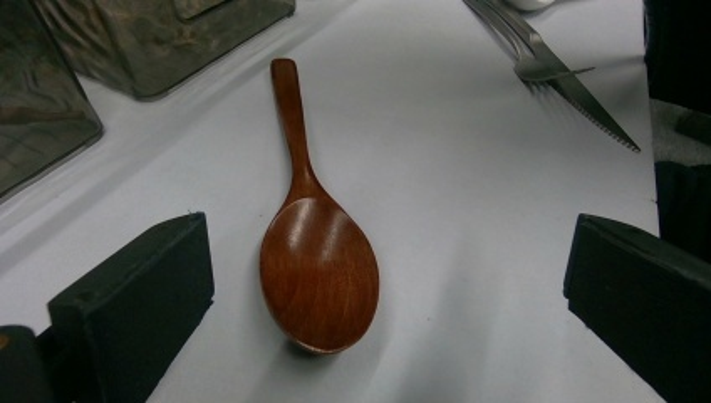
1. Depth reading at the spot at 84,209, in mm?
154mm
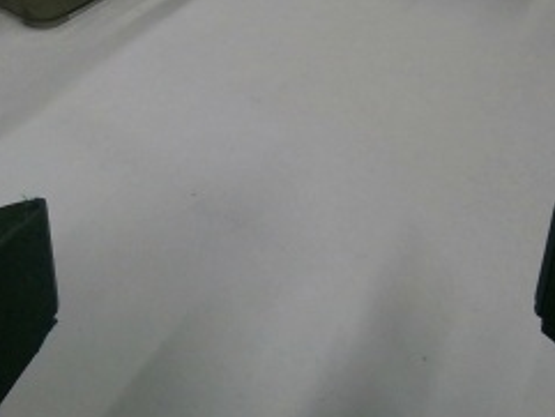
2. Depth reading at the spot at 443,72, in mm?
216mm
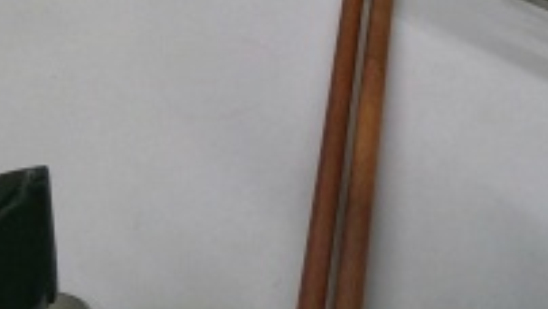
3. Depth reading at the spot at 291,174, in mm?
167mm
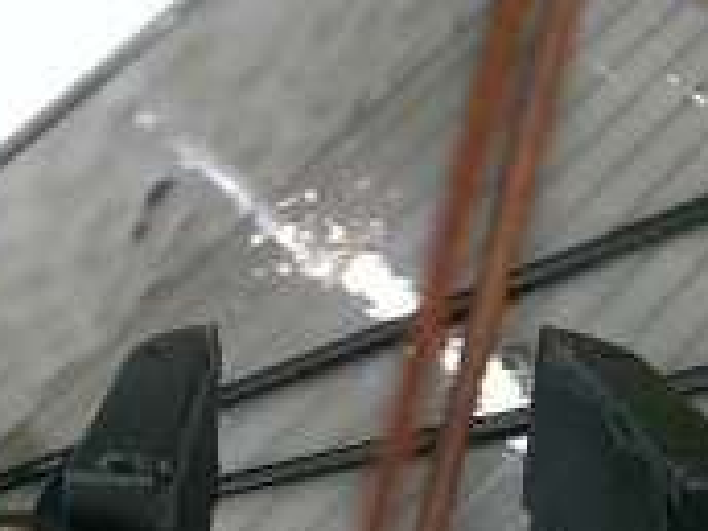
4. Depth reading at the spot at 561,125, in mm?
236mm
